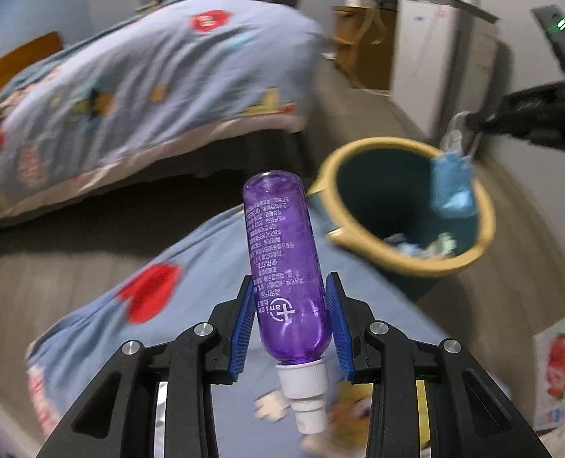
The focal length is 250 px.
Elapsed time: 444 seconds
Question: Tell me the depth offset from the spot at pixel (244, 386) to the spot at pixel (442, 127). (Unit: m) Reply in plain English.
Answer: About 0.512m further away.

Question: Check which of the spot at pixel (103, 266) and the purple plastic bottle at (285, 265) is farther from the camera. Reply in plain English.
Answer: That's the spot at pixel (103, 266).

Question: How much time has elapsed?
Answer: 444 seconds

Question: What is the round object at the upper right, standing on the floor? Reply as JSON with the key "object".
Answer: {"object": "bin with a yellow rim"}

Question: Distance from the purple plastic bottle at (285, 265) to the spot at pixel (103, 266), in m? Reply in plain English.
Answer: About 0.701m, straight-line.

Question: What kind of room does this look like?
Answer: A bedroom

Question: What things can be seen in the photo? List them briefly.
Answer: Purple bottle, black gripper jaws, bin with a yellow rim, bed, patterned fabric, second robot gripper

